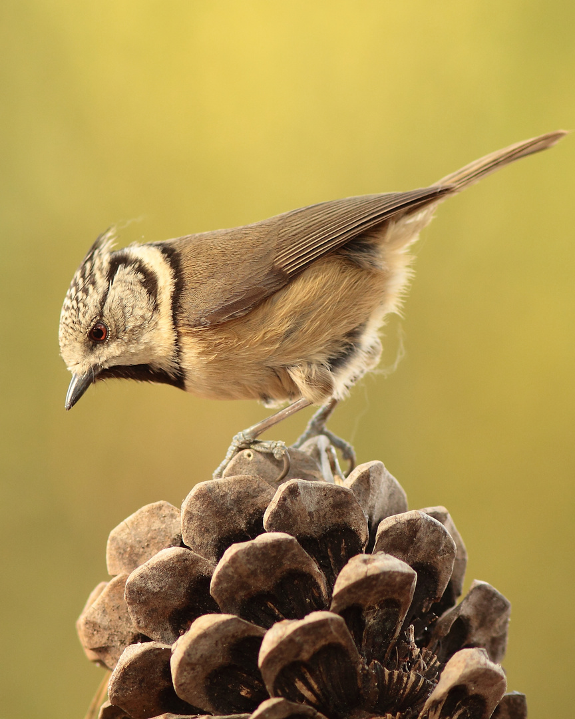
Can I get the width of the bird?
4.4 centimeters
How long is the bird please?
11.0 centimeters
